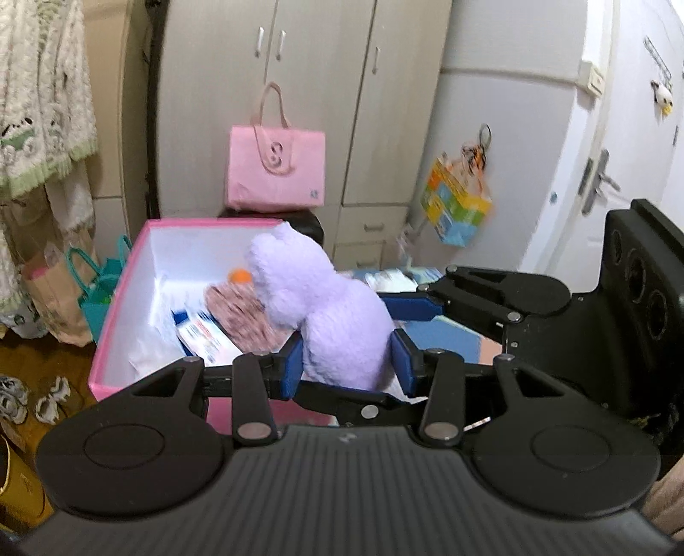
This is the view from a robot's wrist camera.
<question>how far away is the purple plush at (324, 308) from the pink box at (124, 299)
Answer in a sentence.</question>
<answer>The distance from the pink box at (124, 299) to the purple plush at (324, 308) is 25.9cm.</answer>
<question>Report the depth value at the pink box at (124, 299). Answer in a sentence.</question>
<answer>Looking through the camera, the pink box at (124, 299) is about 27.8cm away.</answer>
<question>Estimate the camera's range to the purple plush at (324, 308). Answer in a sentence.</question>
<answer>The distance between the lens and the purple plush at (324, 308) is 14.9cm.</answer>
